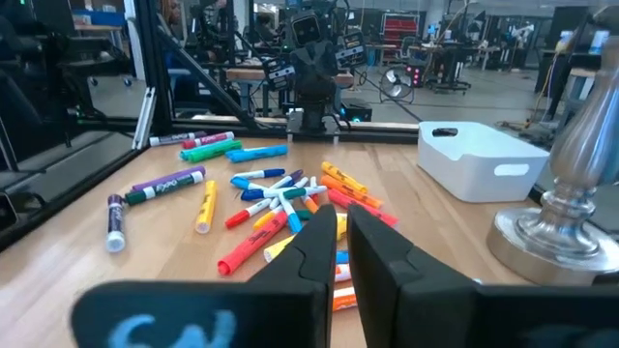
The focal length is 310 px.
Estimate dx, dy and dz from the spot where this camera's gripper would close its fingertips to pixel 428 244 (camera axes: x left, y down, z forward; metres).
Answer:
(-0.139, 0.068, 0.282)

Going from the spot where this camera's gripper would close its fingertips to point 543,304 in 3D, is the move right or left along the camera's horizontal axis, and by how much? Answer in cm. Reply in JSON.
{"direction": "right", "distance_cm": 1.6}

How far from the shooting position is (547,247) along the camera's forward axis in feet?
1.111

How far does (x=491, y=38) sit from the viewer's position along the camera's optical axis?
14.787ft

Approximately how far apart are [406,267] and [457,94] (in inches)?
195.74

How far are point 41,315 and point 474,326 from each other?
0.365 m

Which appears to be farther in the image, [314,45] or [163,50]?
[163,50]

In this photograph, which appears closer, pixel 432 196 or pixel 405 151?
pixel 432 196

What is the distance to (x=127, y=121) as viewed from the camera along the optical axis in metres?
0.730

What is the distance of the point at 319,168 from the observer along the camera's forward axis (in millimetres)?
585

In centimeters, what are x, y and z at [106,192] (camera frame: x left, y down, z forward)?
(30.5, 2.9, 47.8)

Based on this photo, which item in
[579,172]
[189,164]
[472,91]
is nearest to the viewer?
[579,172]

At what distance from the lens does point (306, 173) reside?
1.854 feet

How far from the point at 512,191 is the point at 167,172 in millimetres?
564

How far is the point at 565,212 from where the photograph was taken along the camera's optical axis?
33.6 cm

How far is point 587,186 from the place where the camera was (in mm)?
320

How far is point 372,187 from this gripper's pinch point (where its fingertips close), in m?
0.426

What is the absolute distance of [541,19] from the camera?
433.6cm

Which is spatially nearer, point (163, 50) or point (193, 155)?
point (193, 155)

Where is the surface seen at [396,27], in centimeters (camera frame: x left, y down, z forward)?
(-126.1, -209.4, 451.0)

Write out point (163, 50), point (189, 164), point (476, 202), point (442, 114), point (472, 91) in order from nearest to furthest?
point (476, 202) < point (189, 164) < point (163, 50) < point (442, 114) < point (472, 91)

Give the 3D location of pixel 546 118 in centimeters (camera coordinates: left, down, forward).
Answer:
(-262.4, -61.0, 344.5)

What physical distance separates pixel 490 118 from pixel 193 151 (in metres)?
3.583

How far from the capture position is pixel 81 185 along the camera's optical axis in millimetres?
486

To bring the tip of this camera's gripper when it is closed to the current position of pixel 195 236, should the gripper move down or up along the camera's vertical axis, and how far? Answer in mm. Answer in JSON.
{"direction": "down", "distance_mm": 58}

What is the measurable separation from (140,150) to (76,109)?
0.232 meters

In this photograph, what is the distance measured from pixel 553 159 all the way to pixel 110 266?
19.07 inches
